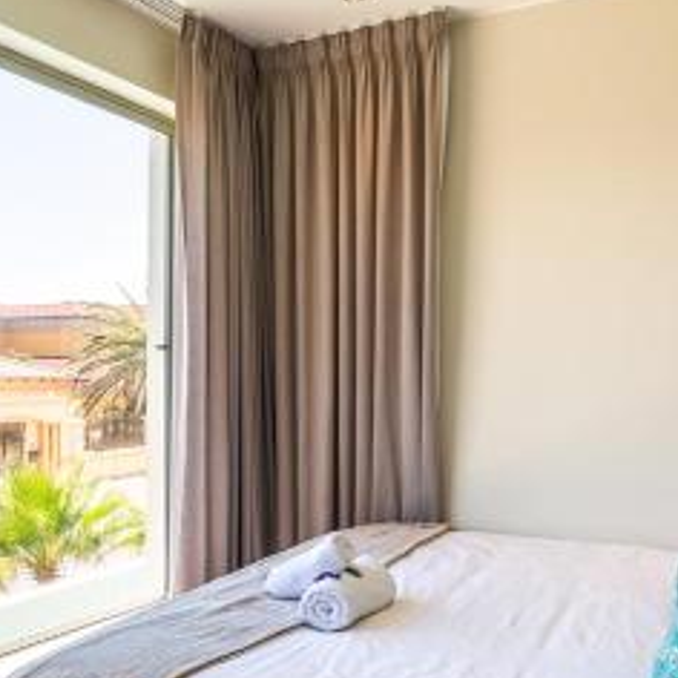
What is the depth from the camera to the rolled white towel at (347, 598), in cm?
194.8
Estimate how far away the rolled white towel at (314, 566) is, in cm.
209.0
